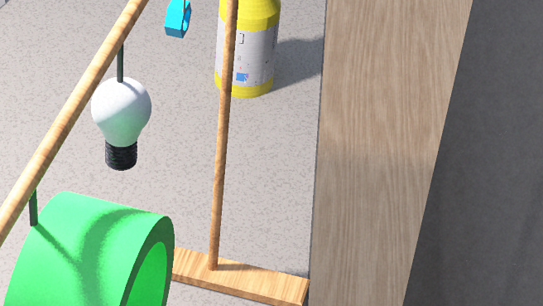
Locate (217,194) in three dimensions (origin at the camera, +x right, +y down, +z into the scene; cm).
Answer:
(-4.2, 3.2, 96.8)

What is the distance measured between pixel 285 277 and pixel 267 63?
25.8 cm

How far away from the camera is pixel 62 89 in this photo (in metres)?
1.204

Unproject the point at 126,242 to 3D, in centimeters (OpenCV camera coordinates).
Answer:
(-6.2, 3.8, 52.9)

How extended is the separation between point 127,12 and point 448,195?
3.101ft

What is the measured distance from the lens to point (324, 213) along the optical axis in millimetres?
2418

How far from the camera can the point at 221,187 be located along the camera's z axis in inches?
37.95

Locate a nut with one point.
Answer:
(177, 18)

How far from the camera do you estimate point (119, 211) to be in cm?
55.0

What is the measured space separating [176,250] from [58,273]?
519 millimetres

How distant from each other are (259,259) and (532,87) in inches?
10.95

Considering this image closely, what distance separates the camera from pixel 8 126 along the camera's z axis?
1.157 m

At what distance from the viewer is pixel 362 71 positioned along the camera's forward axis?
277.3 centimetres

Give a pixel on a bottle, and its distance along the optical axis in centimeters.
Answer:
[251, 34], 116.8 centimeters

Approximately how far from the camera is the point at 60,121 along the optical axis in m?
0.539

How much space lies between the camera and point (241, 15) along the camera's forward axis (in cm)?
115.7
